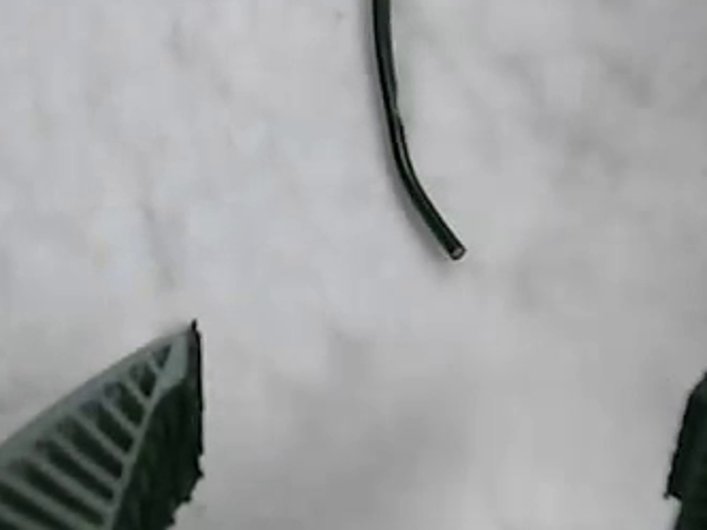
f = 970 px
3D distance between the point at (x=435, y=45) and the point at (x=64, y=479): 116 mm
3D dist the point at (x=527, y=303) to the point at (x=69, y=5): 115 mm
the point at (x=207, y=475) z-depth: 181 mm
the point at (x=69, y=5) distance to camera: 203 mm
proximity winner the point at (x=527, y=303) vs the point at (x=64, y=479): The point at (x=64, y=479)
